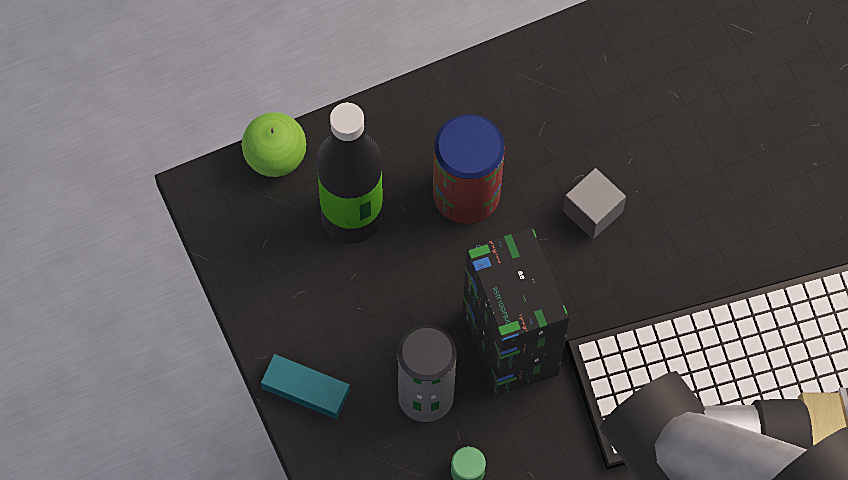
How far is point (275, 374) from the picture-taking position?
7.595ft

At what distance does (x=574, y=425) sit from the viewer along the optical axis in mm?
2319

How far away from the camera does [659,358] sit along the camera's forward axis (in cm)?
232.6

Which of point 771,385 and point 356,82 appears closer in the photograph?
point 771,385

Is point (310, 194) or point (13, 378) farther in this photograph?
point (13, 378)

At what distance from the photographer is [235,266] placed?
2.374 meters

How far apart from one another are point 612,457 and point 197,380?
0.809m

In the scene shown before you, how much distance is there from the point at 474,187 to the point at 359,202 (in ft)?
0.359

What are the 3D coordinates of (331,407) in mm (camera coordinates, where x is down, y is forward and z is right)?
(157, 2304, -87)

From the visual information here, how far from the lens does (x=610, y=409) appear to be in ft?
7.569

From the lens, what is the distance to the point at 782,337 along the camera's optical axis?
7.670 feet

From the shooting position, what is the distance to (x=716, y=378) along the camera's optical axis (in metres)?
2.319

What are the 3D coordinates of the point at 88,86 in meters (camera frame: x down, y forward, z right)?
(-0.195, 3.106, -0.425)

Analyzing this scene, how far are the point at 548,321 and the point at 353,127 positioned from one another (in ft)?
0.803

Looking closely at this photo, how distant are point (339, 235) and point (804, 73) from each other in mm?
498

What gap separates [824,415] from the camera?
2.054m

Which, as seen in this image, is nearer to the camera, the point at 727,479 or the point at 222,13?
the point at 727,479
